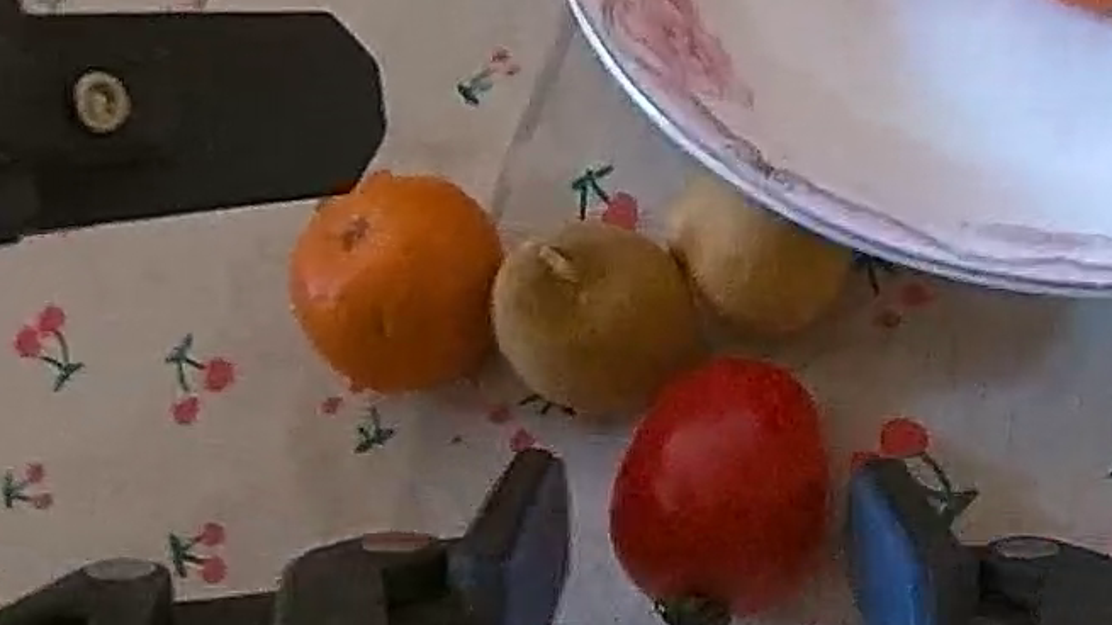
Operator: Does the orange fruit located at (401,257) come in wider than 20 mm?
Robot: Yep.
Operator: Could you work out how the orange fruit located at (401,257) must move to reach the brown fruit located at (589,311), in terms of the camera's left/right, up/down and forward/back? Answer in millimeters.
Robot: right: 28, then down: 7, then back: 5
